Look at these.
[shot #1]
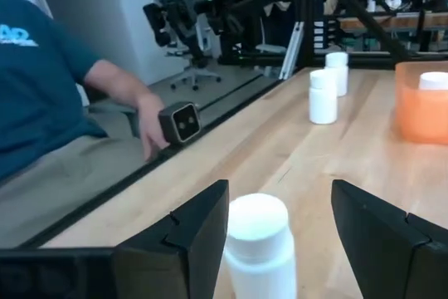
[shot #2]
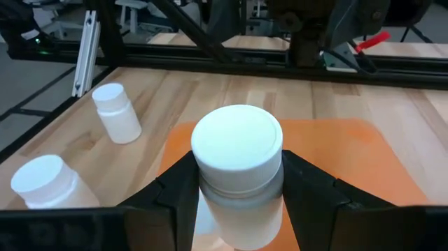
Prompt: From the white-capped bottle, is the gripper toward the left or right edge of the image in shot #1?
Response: left

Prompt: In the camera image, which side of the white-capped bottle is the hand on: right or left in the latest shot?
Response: right

